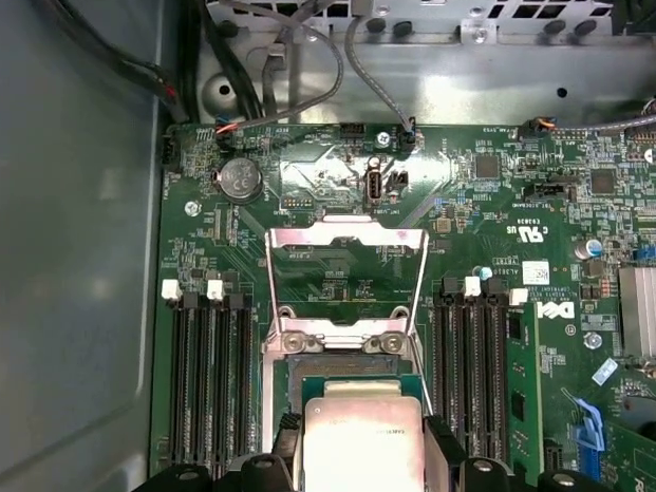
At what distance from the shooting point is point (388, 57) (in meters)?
0.231

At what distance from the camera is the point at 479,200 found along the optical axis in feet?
0.682

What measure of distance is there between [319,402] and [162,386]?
3.52 inches

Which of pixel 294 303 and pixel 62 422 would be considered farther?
pixel 294 303

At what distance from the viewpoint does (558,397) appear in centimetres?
19.7

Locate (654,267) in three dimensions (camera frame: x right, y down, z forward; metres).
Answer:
(0.154, 0.010, 0.194)

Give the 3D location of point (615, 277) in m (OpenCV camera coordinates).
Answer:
(0.141, 0.015, 0.203)

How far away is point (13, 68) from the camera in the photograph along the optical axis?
0.379 feet

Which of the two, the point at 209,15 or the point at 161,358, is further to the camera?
the point at 209,15

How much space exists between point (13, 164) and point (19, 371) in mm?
58

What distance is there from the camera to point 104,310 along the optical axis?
16.1 centimetres

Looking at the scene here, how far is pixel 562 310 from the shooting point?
0.201m

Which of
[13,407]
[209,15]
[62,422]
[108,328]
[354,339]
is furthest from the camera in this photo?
[209,15]

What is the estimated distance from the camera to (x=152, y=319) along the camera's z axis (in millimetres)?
200

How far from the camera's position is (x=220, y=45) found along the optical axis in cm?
23.0

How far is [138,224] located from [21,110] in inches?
3.09

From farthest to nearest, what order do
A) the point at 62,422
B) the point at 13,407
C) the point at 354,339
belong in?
the point at 354,339, the point at 62,422, the point at 13,407

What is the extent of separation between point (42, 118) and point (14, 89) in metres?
0.012

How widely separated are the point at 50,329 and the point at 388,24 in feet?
0.705

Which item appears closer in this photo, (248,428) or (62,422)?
(62,422)

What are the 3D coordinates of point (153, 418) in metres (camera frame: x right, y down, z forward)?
(-0.082, 0.082, 0.195)

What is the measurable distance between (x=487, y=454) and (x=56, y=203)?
20.4 centimetres

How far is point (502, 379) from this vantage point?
0.193 m
